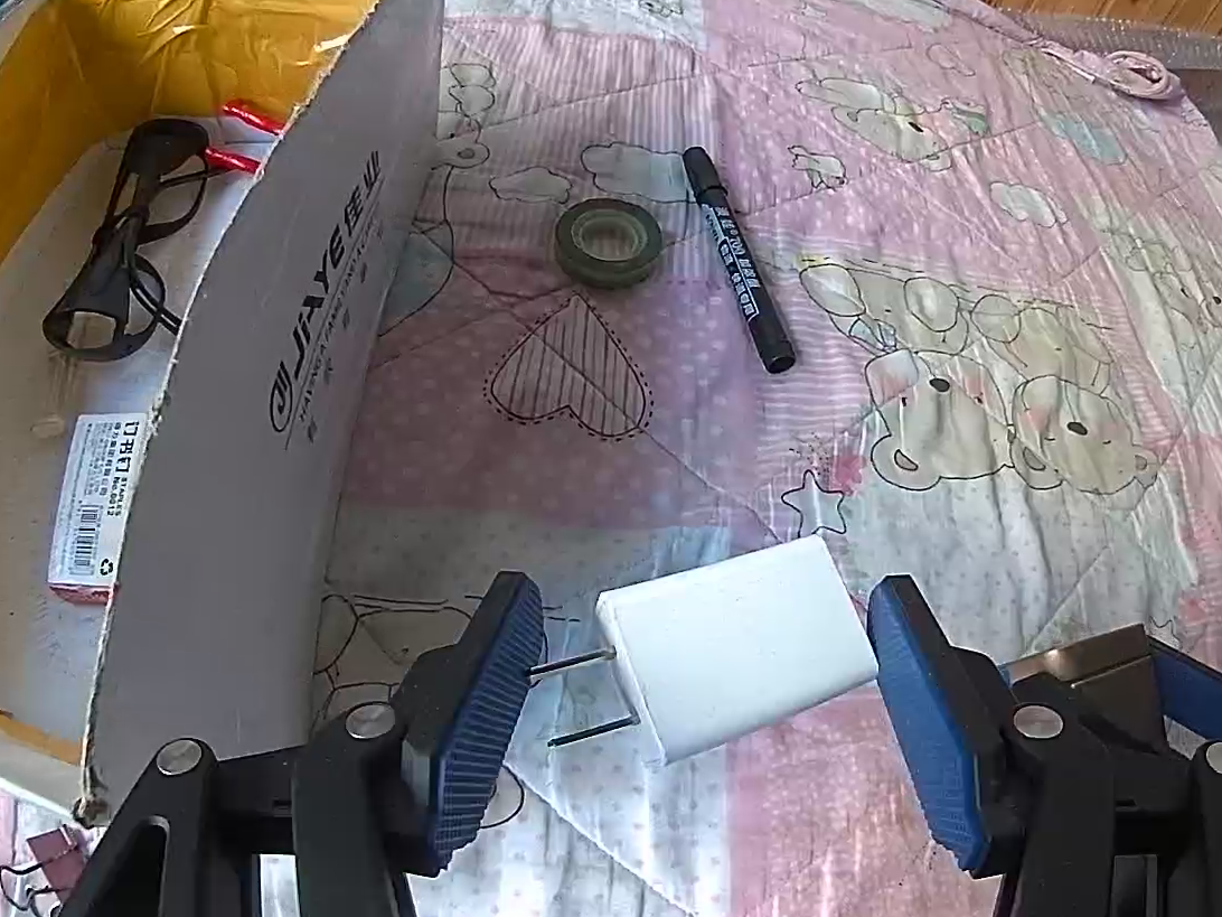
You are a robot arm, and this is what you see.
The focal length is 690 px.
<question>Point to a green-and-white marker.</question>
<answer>No green-and-white marker visible.</answer>
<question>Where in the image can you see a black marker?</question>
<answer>(x=739, y=261)</answer>
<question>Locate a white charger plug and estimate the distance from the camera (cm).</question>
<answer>(x=739, y=658), 10.6 cm</answer>
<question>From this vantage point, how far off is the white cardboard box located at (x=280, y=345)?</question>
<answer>14.7 cm.</answer>
